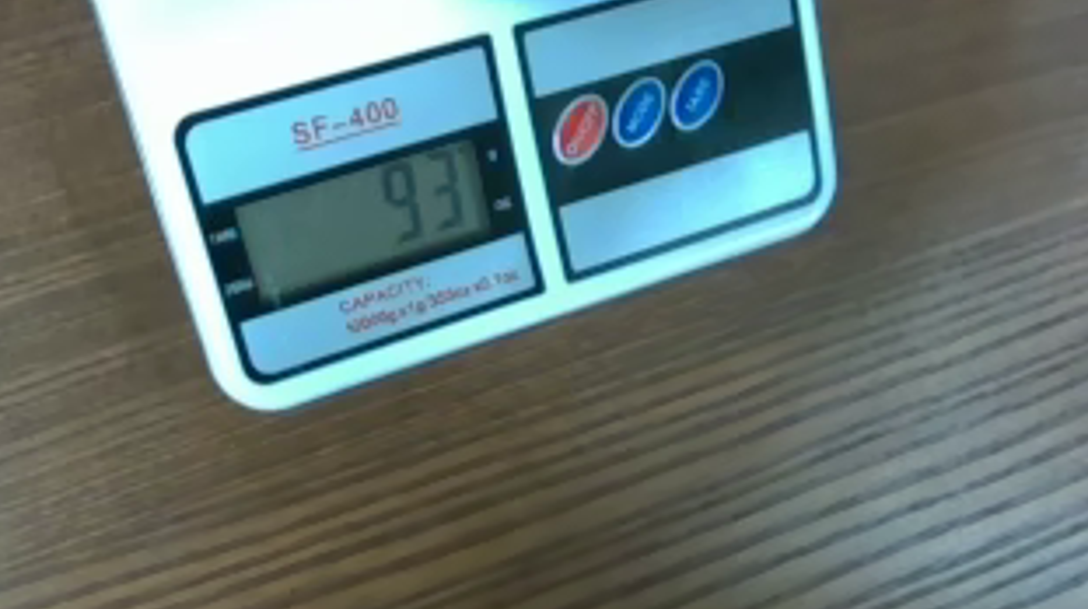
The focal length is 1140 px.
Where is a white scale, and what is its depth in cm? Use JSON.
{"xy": [467, 141], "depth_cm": 23.5}
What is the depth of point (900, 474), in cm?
29.7
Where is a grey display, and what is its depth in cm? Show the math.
Position in the image: (397, 211)
Edges: (249, 259), (482, 185)
Span in the image = √((482 − 249)² + (259 − 185)²) = 244 px
Actual span ≈ 5.1 cm
Distance from the camera = focal length × actual span ÷ span in the image = 1140 × 5.1 ÷ 244 = 23.8 cm
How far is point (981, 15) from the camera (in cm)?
28.8
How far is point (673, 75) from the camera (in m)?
0.246
